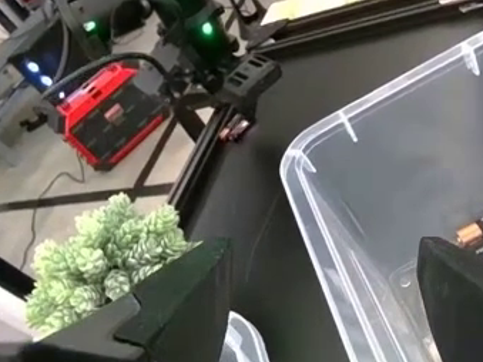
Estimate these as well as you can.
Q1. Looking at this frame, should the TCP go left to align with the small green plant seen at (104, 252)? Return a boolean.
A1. true

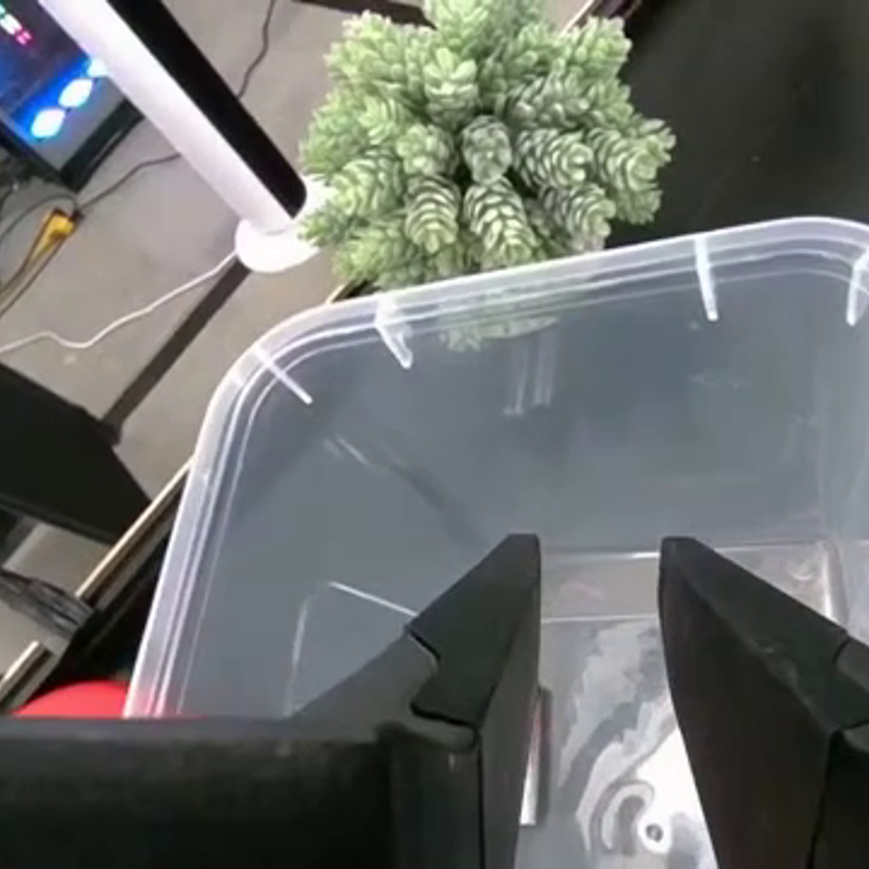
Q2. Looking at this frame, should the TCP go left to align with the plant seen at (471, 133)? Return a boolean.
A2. true

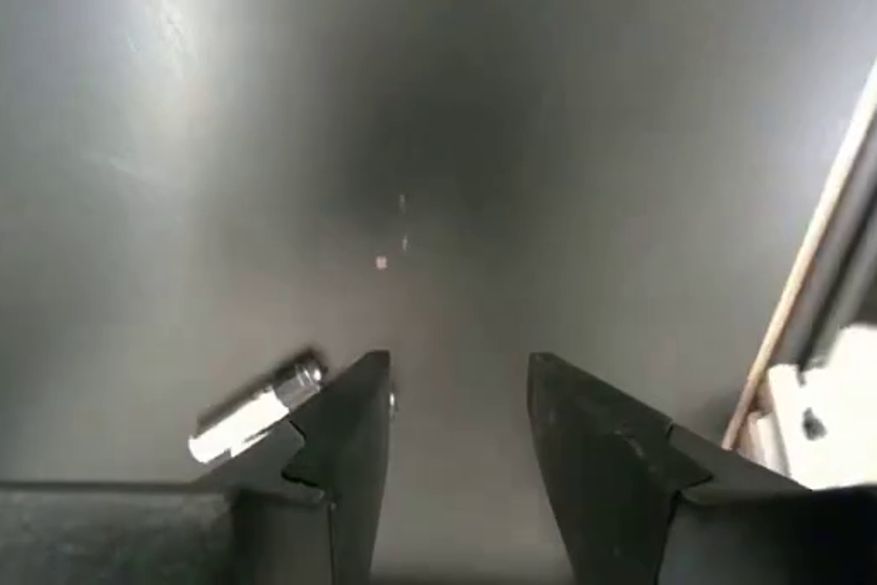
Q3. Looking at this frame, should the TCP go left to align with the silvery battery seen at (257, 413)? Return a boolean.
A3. true

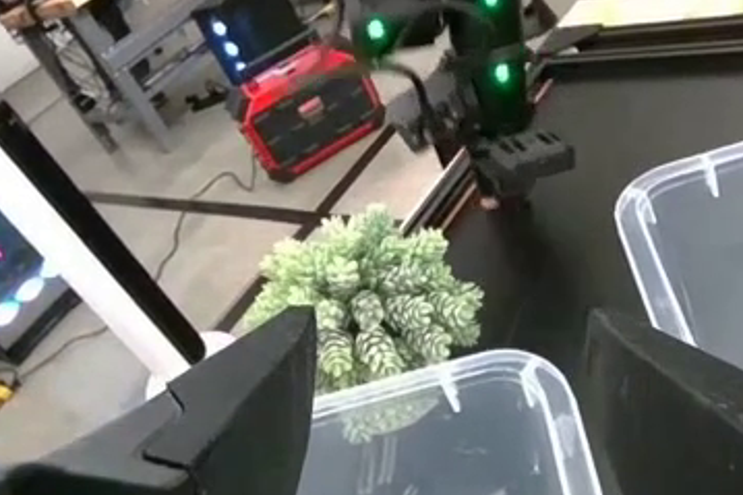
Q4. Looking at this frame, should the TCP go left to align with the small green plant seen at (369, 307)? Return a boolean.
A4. true

